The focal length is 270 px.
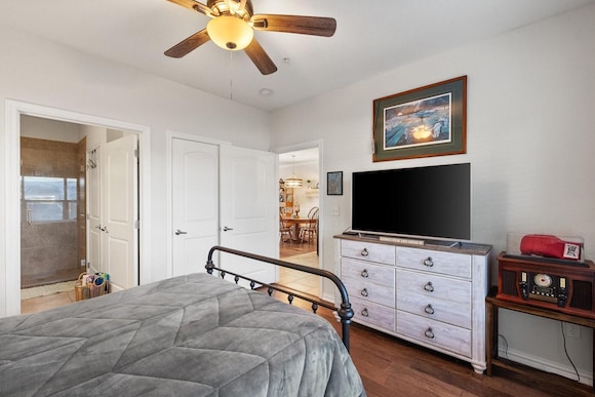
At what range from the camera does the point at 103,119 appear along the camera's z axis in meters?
2.65

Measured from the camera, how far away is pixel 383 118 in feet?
9.46

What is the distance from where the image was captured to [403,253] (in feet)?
7.56

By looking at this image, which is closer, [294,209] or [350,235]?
[350,235]

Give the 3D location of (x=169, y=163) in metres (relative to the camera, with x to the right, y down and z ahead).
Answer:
(-1.45, -0.40, 3.13)

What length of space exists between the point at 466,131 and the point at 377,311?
180 centimetres

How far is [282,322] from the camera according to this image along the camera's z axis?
1226 mm

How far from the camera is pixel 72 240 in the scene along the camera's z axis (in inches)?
177

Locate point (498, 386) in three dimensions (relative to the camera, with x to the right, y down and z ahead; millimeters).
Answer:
(1387, 1296, 1798)

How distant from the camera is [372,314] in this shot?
249 cm

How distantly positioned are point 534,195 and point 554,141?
413 millimetres

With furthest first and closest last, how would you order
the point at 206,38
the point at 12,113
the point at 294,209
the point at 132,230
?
the point at 294,209 → the point at 132,230 → the point at 12,113 → the point at 206,38

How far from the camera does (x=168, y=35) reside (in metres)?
2.30

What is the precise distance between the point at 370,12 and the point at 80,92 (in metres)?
2.61

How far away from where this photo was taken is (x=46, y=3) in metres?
1.96

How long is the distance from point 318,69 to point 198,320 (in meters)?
2.56

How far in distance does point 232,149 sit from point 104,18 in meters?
1.75

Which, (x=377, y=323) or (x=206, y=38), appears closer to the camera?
(x=206, y=38)

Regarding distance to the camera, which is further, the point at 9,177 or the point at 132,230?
the point at 132,230

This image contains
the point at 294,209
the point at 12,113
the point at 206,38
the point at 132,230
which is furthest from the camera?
the point at 294,209

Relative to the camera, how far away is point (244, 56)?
8.58ft

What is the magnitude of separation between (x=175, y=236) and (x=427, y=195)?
8.88 ft

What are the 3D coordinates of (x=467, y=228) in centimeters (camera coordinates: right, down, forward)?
(135, 24, 210)
